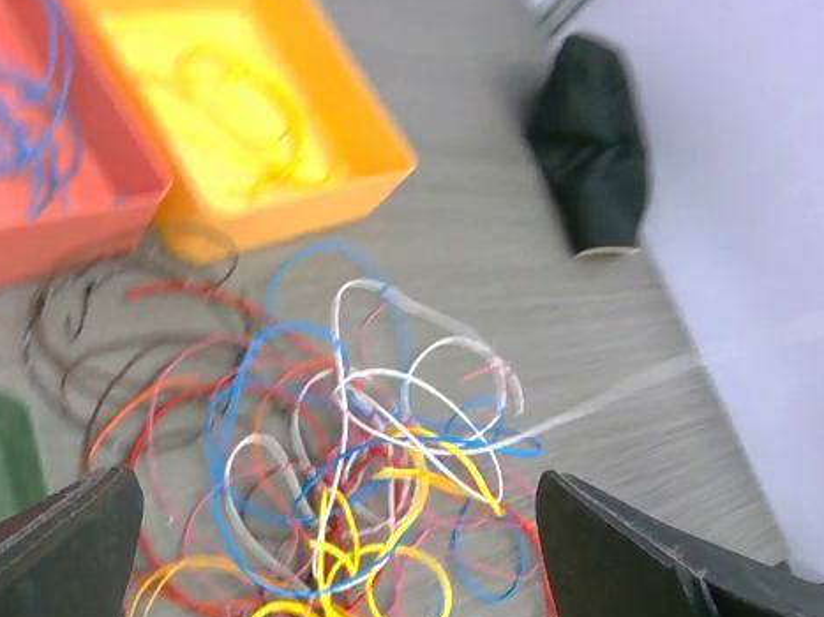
Which sideways move, left or right, lines the gripper up with the orange tray at pixel (x=283, y=145)?
Answer: left
Would 1 meter of travel straight ahead put the fingertips short of the orange tray at pixel (x=283, y=145)?
Answer: nope
